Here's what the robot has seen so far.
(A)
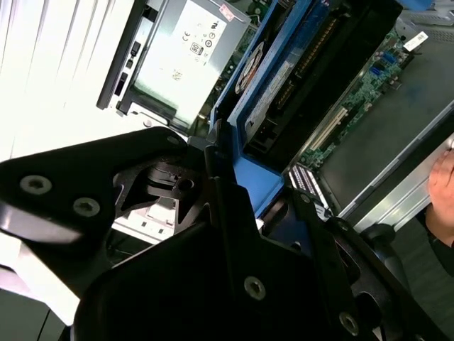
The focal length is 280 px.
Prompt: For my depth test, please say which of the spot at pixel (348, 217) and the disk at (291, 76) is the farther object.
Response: The spot at pixel (348, 217) is further away.

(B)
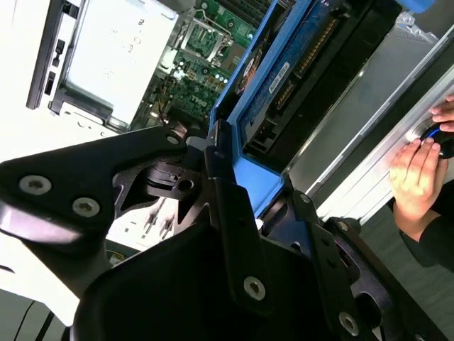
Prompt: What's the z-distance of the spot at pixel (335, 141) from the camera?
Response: 36.7 cm or so.

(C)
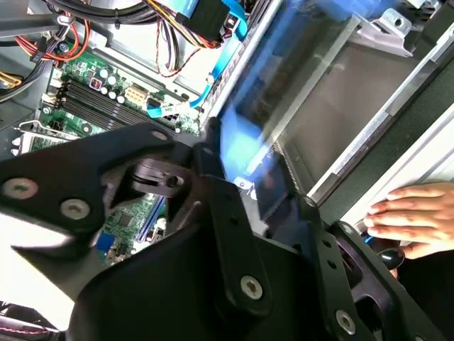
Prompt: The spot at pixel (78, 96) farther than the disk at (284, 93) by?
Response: The spot at pixel (78, 96) is farther by 13.2 cm.

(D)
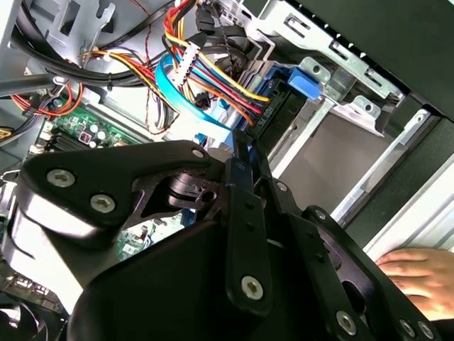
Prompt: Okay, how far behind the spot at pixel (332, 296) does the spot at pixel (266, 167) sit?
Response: Looks like 6.5 cm.

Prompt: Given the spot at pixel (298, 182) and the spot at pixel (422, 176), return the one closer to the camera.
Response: Should be the spot at pixel (422, 176).

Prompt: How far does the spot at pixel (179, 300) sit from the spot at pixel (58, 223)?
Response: The distance is about 3.3 cm.

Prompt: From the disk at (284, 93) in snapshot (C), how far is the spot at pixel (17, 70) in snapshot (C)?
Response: About 28.8 cm.

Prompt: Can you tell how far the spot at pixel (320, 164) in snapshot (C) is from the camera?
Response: It's roughly 22.6 cm from the lens.

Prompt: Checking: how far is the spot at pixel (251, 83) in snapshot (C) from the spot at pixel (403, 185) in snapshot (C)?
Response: I'd say 32.4 cm.

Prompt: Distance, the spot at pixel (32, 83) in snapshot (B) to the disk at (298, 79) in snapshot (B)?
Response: It's about 27.5 cm.

